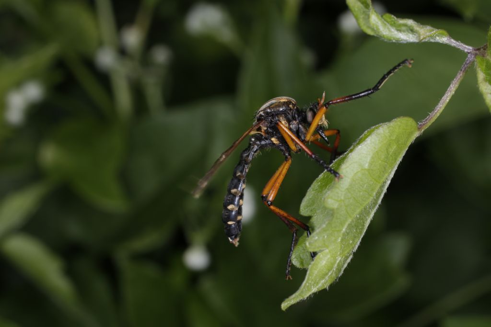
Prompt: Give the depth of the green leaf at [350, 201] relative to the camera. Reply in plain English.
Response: Estimated at 2.5 inches.

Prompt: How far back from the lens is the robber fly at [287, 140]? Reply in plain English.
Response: Roughly 3.2 inches from the viewpoint.

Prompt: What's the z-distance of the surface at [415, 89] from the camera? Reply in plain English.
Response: Approximately 4.0 inches.

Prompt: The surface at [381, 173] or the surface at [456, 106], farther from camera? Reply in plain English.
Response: The surface at [456, 106] is the more distant one.

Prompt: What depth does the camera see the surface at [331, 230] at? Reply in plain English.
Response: I'd estimate 2.5 inches.

